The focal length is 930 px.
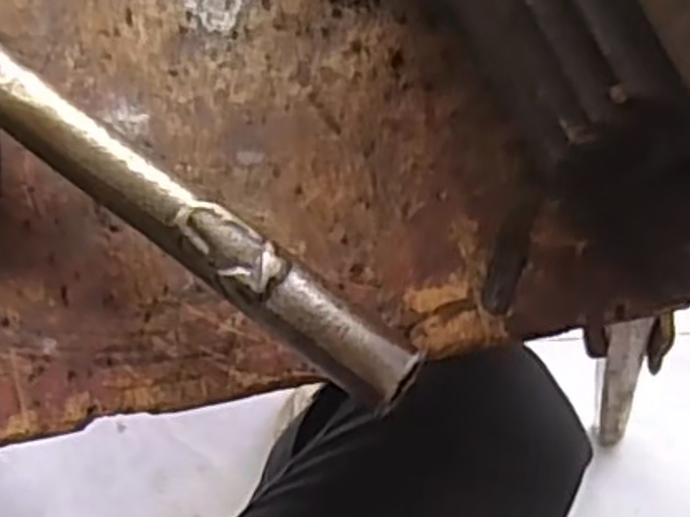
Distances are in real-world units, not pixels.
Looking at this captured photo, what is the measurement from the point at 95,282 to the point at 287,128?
0.105 m

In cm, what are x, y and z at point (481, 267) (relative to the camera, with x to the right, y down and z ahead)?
(5.5, 0.5, 39.4)

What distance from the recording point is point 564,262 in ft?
1.296

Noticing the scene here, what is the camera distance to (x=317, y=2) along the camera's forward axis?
1.368 ft

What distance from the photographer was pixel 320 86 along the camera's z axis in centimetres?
40.8

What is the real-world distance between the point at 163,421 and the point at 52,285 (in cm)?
60.3

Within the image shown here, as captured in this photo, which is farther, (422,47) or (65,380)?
(422,47)

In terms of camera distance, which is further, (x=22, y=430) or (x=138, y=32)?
(x=138, y=32)

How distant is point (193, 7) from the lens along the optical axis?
1.356 feet

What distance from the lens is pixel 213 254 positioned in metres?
0.329

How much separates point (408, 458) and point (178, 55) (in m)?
0.214

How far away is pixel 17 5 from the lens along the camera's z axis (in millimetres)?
409

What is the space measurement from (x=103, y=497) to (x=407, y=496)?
597mm

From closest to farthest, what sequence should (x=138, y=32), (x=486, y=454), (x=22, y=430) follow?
(x=22, y=430) → (x=138, y=32) → (x=486, y=454)

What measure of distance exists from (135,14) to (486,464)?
26.7cm

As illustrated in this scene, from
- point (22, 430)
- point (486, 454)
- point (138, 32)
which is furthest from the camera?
point (486, 454)

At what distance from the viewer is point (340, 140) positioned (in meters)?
0.404

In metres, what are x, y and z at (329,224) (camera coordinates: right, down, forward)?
(-0.008, -0.014, 0.395)

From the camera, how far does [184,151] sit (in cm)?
39.8

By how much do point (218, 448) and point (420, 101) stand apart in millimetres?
640

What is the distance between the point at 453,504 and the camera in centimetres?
44.2

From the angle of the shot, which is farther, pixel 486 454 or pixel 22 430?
pixel 486 454

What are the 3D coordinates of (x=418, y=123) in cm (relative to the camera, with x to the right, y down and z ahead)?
(3.0, -5.6, 40.6)
